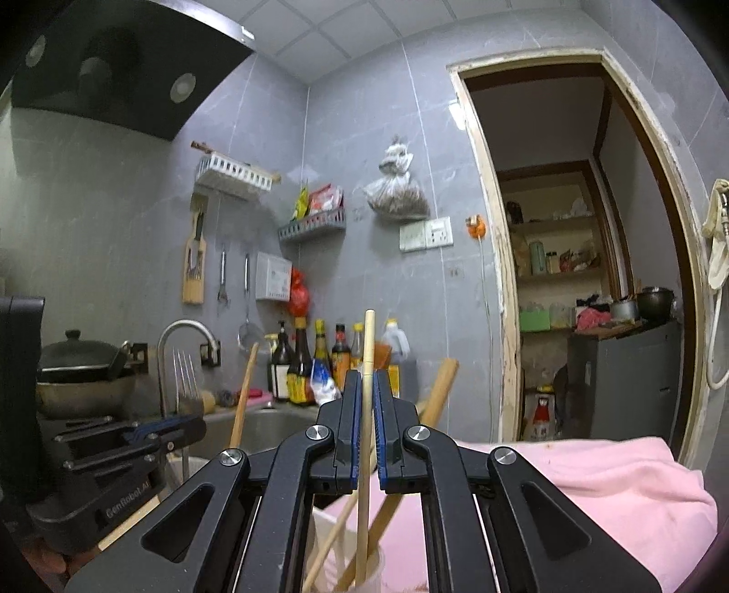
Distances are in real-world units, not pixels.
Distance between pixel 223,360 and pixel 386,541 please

745mm

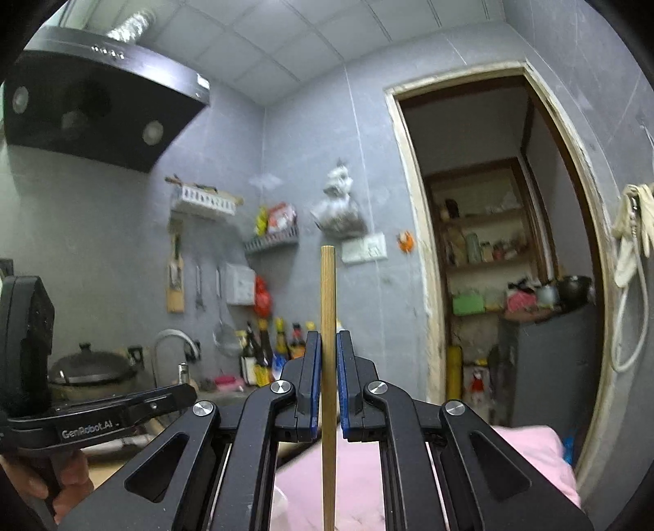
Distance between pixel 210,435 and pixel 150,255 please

913mm

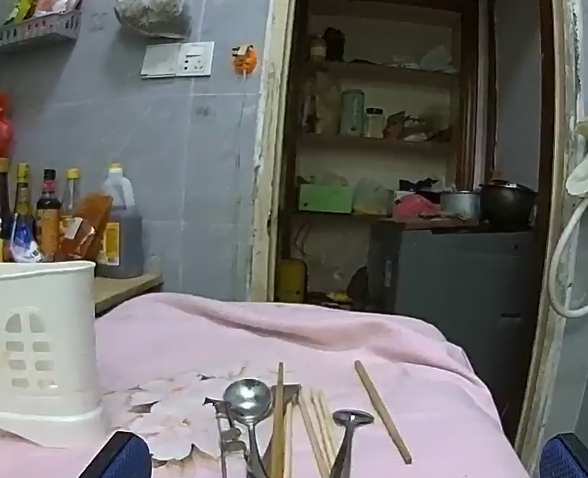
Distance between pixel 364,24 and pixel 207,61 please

1571mm

